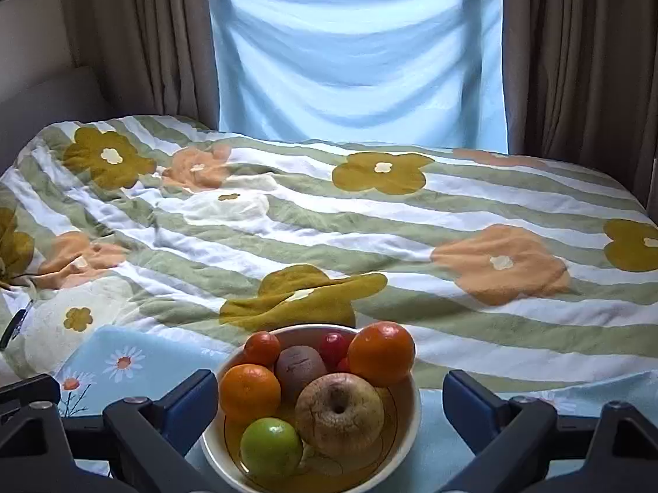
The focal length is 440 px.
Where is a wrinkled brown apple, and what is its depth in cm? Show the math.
Location: (339, 411)
Endpoints: (296, 426), (381, 401)
Apparent size = √((381 − 296)² + (426 − 401)²) = 89 px
Physical size ≈ 7.2 cm
Distance = focal length × physical size ÷ apparent size = 440 × 7.2 ÷ 89 = 35.6 cm
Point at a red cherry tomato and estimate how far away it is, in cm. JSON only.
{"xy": [333, 348], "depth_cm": 42.4}
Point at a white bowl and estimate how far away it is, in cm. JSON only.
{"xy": [404, 393], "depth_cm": 38.4}
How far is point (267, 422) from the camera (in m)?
0.338
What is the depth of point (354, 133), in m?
1.609
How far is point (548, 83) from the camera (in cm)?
118.7
